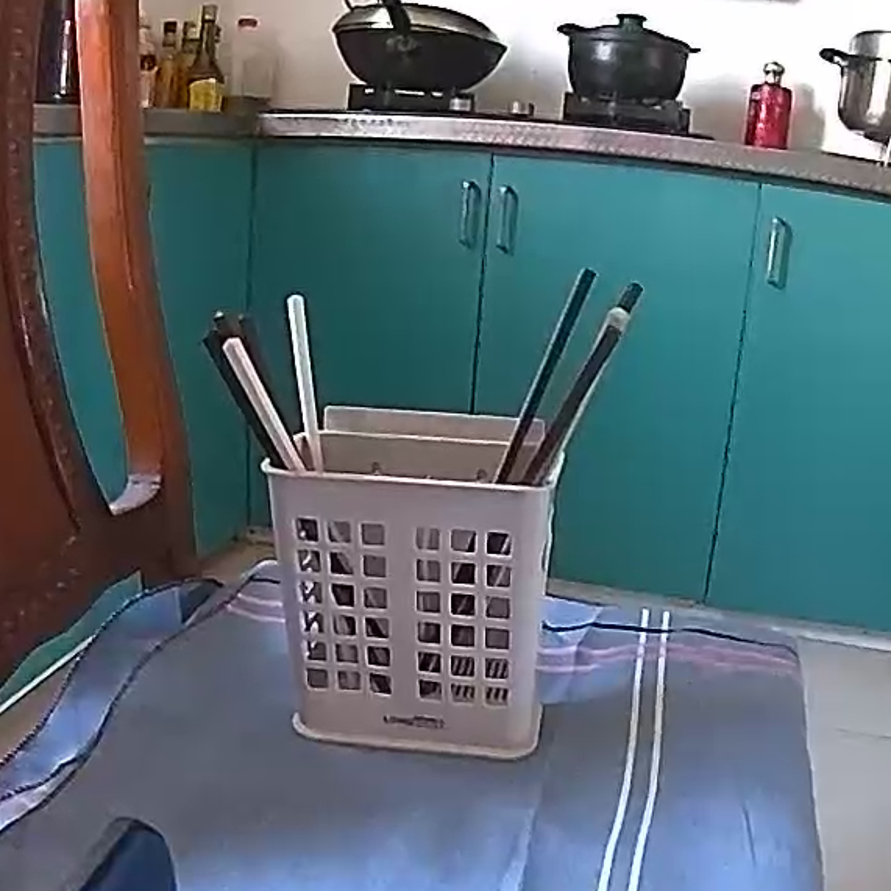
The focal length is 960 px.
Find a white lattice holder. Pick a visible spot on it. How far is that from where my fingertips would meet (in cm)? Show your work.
Where the fingertips would meet: at (587, 814), depth ≈ 12.9 cm
White lattice holder: at (415, 568), depth ≈ 46.9 cm
Forward = object depth - fingertip depth = 46.9 - 12.9 = 34.0 cm
Right of the fingertips ≈ -8.1 cm
Down from the fingertips ≈ -2.7 cm
Straight-line distance = √(forward² + right² + down²) = √(34.0² + (-8.1)² + (-2.7)²) = 35.1 cm
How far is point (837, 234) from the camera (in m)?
1.374
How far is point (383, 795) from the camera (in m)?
0.468
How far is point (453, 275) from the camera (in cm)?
149.8
